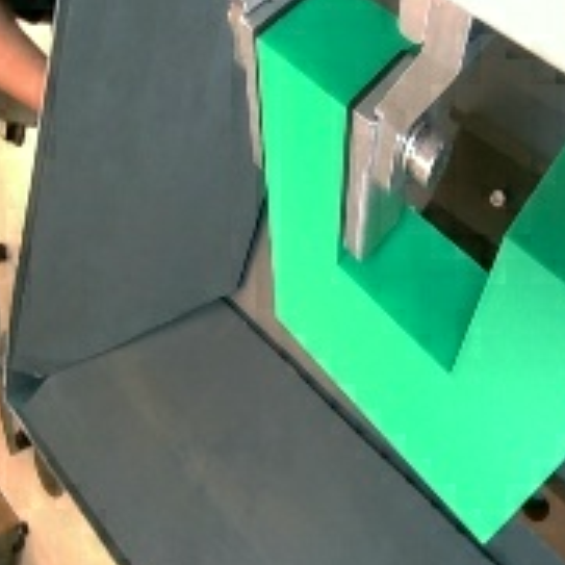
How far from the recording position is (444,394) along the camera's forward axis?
0.136 metres

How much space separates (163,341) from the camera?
1.709 ft

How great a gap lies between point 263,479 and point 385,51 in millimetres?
381

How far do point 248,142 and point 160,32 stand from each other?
10.4cm

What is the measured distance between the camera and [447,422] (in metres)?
0.142

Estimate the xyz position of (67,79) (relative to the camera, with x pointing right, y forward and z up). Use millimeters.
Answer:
(-187, 428, 133)

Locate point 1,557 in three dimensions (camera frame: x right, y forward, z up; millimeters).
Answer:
(-1175, 2057, -864)

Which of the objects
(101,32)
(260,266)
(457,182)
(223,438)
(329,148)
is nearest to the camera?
(329,148)

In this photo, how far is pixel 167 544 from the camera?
44.0 cm

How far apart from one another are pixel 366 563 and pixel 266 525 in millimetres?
91

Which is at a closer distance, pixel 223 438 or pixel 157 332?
pixel 223 438

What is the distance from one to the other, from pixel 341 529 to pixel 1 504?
2191 mm

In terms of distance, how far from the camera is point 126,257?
1.605 feet

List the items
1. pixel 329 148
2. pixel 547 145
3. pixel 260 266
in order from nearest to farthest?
1. pixel 329 148
2. pixel 547 145
3. pixel 260 266

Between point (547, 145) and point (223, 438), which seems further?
point (223, 438)

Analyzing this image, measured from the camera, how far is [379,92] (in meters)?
0.114

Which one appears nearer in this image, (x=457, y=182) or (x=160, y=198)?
(x=457, y=182)

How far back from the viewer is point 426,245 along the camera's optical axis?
0.483ft

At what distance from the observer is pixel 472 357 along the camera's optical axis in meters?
0.119

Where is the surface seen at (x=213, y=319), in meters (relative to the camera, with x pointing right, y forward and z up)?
(-0.073, 0.524, -0.030)

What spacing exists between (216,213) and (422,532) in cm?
29.3

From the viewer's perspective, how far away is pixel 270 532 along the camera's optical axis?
1.423 feet
